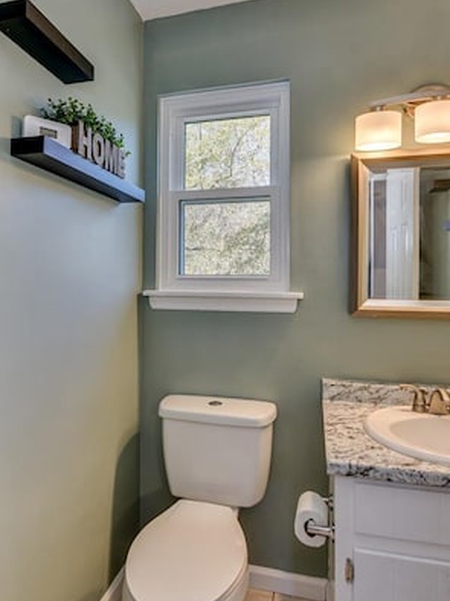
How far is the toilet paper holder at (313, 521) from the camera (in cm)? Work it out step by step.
Opposite edges: (313, 491), (313, 537)
Physical size ~ 13.2 cm
Apparent size = 537 - 491 = 46 px
Focal length ~ 400 px
Depth = focal length * physical size / apparent size = 400 * 13.2 / 46 = 114.8 cm
